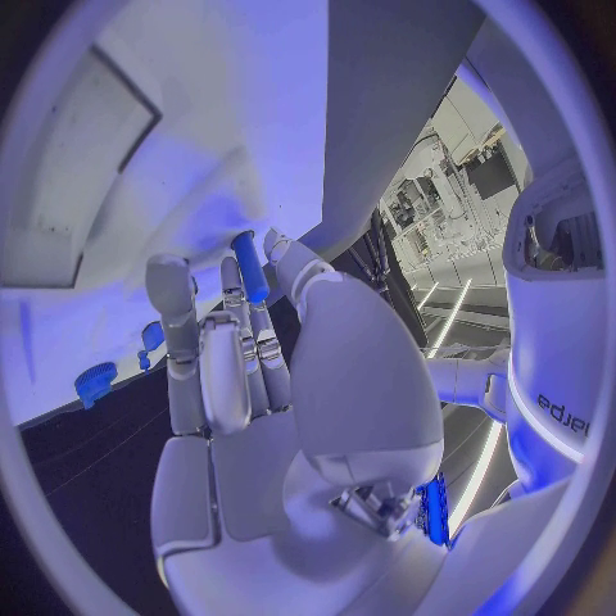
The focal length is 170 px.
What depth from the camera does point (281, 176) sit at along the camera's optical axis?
0.10 metres

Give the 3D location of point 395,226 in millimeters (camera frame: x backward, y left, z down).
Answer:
(-3226, -2007, -1383)

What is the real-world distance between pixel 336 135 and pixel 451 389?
0.46 m

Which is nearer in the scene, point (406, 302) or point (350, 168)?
point (350, 168)

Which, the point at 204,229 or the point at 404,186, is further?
the point at 404,186

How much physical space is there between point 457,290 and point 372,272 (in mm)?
4383

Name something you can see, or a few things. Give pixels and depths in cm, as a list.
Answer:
- small blue peg (248, 266): 11.5 cm

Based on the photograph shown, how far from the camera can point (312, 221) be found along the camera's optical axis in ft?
0.66

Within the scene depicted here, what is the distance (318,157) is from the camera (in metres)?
0.10

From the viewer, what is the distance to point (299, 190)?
12.9 cm

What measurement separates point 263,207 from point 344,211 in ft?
0.54

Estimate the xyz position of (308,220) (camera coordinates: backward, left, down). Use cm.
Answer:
(-19.1, -0.8, -8.1)

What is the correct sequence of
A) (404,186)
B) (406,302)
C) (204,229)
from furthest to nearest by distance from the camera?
1. (404,186)
2. (406,302)
3. (204,229)

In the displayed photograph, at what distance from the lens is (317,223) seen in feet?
0.72

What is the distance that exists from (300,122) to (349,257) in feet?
2.07

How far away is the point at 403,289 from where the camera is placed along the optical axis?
1439 mm

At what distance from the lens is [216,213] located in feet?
0.29

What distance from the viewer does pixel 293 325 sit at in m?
0.68
